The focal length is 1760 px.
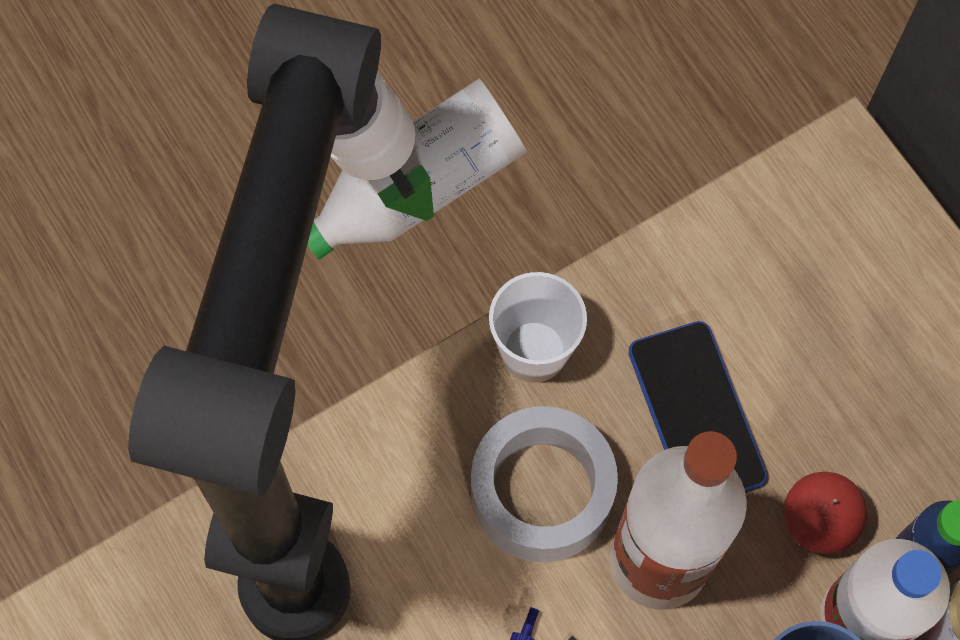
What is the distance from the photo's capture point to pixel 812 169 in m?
1.446

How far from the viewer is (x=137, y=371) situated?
2223mm

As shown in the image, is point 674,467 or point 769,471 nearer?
point 674,467

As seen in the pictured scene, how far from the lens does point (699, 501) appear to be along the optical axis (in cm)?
109.7

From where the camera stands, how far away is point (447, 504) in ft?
4.429

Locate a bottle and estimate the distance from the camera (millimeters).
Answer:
(446, 153), 1312 millimeters

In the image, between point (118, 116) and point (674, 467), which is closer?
point (674, 467)

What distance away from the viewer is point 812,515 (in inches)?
50.96

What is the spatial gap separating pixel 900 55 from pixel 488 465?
1.619 feet

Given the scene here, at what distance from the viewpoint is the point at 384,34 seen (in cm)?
238.5

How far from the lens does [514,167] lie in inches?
91.35

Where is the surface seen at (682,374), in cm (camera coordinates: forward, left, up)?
(137.7, -15.8, -4.3)

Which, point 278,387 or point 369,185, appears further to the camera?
point 369,185

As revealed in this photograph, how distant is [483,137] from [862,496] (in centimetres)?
38.9

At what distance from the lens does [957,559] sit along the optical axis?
1.250 m

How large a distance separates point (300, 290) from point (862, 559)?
1.173 m

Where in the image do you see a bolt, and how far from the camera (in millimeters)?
(527, 626), 1305 millimeters

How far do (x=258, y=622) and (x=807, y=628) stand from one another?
0.394 m

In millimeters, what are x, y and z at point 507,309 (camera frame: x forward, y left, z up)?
(1354, -21, 8)
